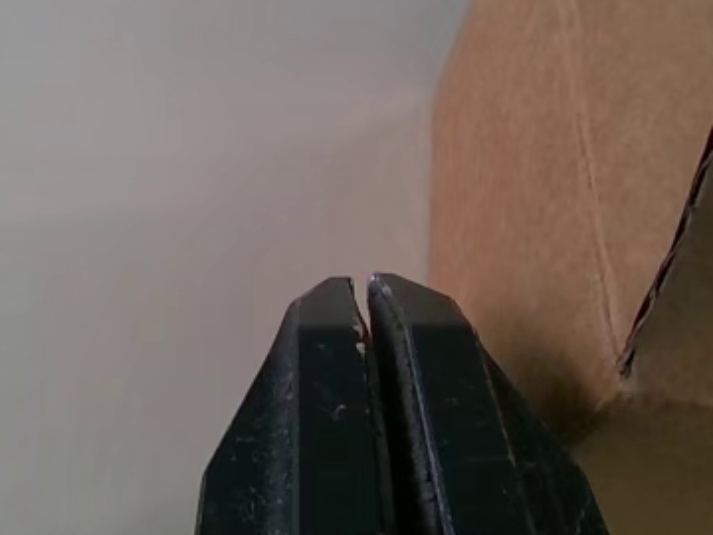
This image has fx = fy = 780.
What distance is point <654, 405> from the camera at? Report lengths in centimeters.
7.1 centimeters.
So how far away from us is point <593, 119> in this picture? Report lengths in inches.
3.1 inches.
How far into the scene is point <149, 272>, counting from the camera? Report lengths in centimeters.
12.3 centimeters.
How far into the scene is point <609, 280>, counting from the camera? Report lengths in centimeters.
7.1 centimeters.
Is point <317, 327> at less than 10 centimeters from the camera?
Yes.
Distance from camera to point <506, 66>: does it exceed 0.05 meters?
Yes.
